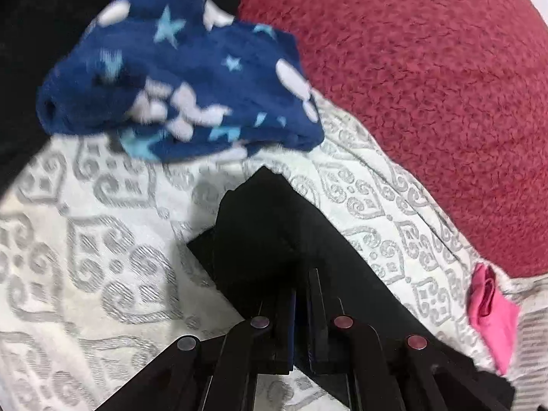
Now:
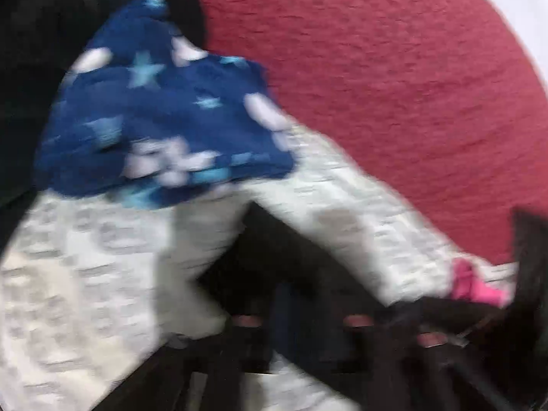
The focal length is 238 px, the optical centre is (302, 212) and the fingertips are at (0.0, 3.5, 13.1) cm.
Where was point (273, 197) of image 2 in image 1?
[292, 168]
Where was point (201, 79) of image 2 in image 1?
[227, 42]
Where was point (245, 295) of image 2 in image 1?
[242, 267]
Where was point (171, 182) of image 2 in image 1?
[180, 132]
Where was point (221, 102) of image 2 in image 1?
[242, 64]
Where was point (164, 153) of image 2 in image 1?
[175, 101]
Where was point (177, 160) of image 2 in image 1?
[188, 110]
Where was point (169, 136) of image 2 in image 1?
[184, 86]
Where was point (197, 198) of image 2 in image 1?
[209, 157]
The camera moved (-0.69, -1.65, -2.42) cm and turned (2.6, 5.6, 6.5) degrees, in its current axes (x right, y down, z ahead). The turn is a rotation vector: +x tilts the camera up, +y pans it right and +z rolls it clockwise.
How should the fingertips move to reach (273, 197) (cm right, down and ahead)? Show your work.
Match in image 1: (292, 168)
Lens distortion: small
Corrected for the turn = (292, 168) rotated by (-2.6, -5.6, -6.5) degrees = (264, 181)
Disparity in y = 181 - 197 = -16 px
Pixels from centre = 181 - 212 = -31 px
Depth = (focal length × move down - pixels from centre × move ahead) / disparity = (238 × (-1.65) - (-31) × (-2.42)) / (-16) = (-392.7 - 75.02) / (-16) = -467.72 / (-16) = 29.2 cm
Right of the camera = (x - centre x) × depth / focal length = (273 - 302) × 29.2 / 238 = -3.6 cm
Down from the camera = (y - centre y) × depth / focal length = (197 - 212) × 29.2 / 238 = -1.8 cm
Offset = (right, down, depth) - fingertips = (-3.6, -1.8, 29.2) - (0.0, 3.5, 13.1) = (-3.6, -5.3, 16.1) cm
Would the fingertips close on that exact spot? no
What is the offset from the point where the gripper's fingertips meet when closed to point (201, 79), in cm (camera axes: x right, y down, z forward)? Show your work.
Match in image 1: (227, 42)
Lens distortion: too large to triangulate
Depth ≈ 24.4 cm
Right of the camera ≈ -12.7 cm
Down from the camera ≈ -16.7 cm
Offset = (right, down, depth) - fingertips = (-12.7, -16.7, 24.4) - (0.0, 3.5, 13.1) = (-12.7, -20.2, 11.3) cm
Would the fingertips close on that exact spot? no
